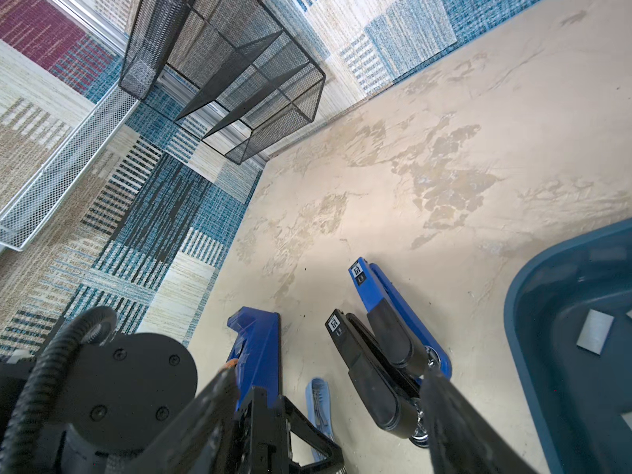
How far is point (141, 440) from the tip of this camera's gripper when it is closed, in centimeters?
10.5

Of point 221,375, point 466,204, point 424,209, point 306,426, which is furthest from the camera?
point 424,209

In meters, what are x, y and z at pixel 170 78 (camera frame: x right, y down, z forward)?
(-0.376, -0.384, 0.706)

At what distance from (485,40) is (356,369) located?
0.47 metres

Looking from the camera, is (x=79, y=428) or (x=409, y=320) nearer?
(x=79, y=428)

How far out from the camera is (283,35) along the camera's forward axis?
53.8 centimetres

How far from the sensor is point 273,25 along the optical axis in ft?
1.71

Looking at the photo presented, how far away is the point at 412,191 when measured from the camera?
1.186 ft

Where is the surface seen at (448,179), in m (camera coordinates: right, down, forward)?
(0.168, -0.068, 0.327)

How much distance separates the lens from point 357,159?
19.50 inches

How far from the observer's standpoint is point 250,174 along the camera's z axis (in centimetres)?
90.1

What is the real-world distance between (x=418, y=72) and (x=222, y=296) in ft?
1.99

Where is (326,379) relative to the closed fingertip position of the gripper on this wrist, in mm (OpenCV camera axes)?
(10, 114, 236)

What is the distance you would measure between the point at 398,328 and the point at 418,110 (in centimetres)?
35.0

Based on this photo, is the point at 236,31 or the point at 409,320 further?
the point at 236,31

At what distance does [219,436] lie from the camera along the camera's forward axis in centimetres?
8.4

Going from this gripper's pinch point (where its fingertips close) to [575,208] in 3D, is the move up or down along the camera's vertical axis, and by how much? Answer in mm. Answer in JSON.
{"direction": "up", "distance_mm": 72}

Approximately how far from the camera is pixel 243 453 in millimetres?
201

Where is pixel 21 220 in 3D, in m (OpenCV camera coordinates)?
(-0.552, -0.030, 0.530)

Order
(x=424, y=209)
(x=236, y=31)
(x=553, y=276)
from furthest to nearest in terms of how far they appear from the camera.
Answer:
(x=236, y=31) > (x=424, y=209) > (x=553, y=276)

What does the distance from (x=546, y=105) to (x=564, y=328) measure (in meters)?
0.23

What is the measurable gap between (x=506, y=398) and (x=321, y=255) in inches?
11.55

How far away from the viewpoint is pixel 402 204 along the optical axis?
364 millimetres

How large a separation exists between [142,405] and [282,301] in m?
0.32

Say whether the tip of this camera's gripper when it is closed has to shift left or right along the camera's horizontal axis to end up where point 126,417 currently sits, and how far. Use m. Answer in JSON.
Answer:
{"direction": "left", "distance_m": 0.096}

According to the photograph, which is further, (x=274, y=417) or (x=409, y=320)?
(x=409, y=320)

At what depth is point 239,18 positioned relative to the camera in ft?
1.79
